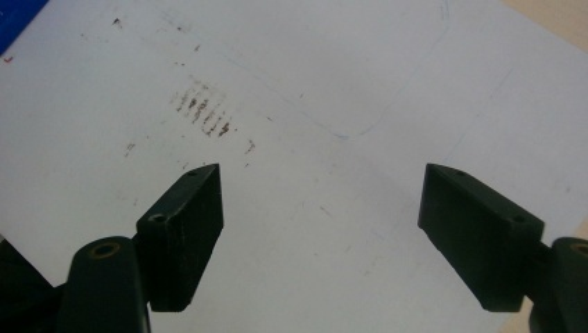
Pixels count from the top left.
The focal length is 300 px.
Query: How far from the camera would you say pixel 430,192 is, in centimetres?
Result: 10.2 cm.
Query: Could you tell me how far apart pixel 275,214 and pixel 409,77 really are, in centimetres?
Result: 18.7 cm.
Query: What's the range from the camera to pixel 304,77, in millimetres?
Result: 304 mm.
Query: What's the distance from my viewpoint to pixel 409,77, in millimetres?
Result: 293 mm.
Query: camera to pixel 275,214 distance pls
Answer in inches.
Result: 11.5 in.
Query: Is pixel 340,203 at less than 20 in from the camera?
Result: Yes.
